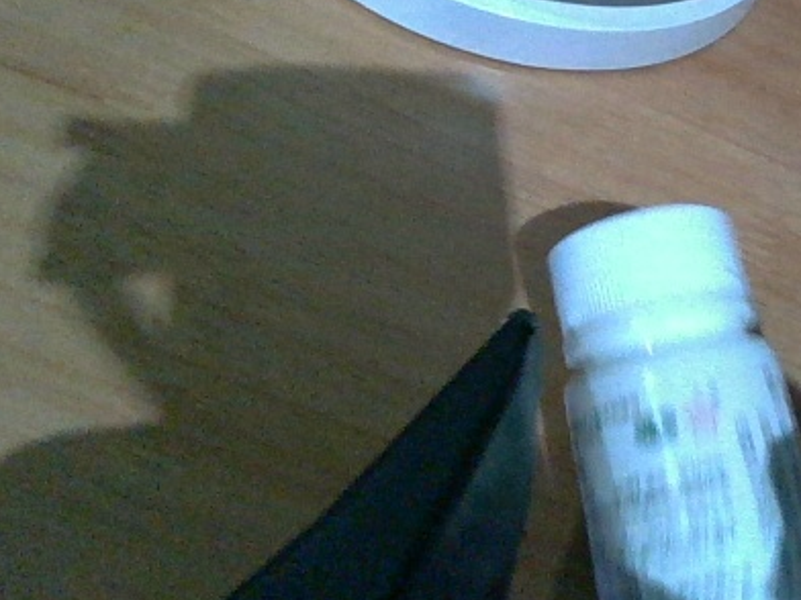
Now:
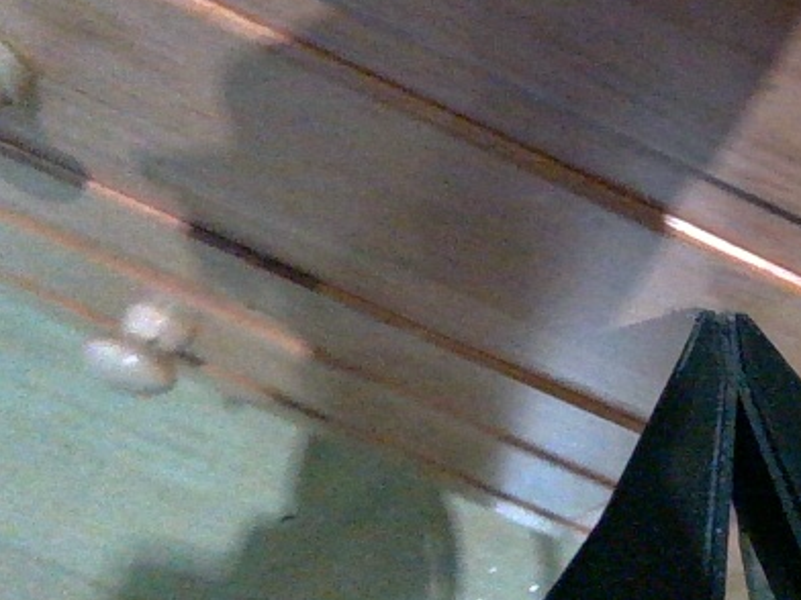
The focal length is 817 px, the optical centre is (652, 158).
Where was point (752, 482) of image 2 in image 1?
on the gripper
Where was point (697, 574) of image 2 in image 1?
on the gripper
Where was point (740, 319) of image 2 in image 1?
on the gripper
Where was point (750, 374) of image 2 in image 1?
on the gripper
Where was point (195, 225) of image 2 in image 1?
out of view
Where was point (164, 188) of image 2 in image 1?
out of view
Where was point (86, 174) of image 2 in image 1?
out of view
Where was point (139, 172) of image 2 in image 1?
out of view
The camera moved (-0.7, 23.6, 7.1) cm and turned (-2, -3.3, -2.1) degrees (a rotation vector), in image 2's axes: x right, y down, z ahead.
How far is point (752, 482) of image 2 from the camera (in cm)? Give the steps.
In image 1: it moves with the camera, so can't triangulate
Depth by eye ~ 8.0 cm
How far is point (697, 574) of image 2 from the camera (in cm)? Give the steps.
In image 1: it moves with the camera, so can't triangulate
Depth by eye ~ 6.1 cm
